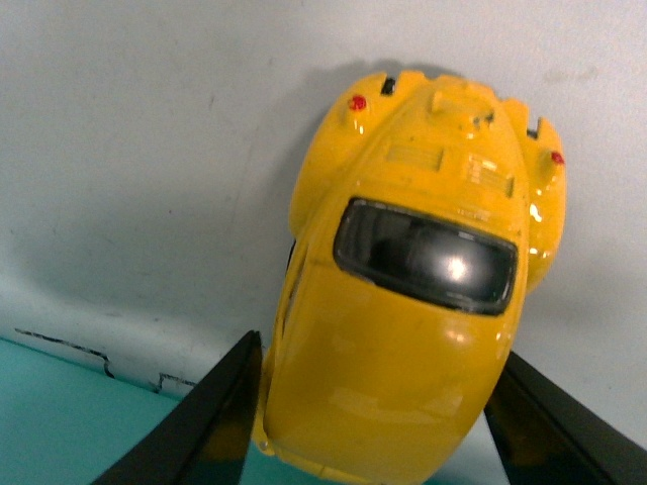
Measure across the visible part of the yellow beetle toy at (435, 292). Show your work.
Actual span: about 4.1 cm
Endpoints: (292, 247), (519, 318)
Apparent span = sqrt((519 - 292)^2 + (318 - 247)^2) = 238 px
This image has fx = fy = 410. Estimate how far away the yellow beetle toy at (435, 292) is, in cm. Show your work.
Depth = focal length * actual span / apparent span = 410 * 4.1 / 238 = 7.1 cm
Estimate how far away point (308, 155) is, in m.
0.074
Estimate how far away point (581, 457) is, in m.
0.063
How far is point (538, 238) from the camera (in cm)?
7.2
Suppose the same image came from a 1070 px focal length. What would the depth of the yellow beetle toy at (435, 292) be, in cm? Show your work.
Depth = focal length * actual span / apparent span = 1070 * 4.1 / 238 = 18.4 cm
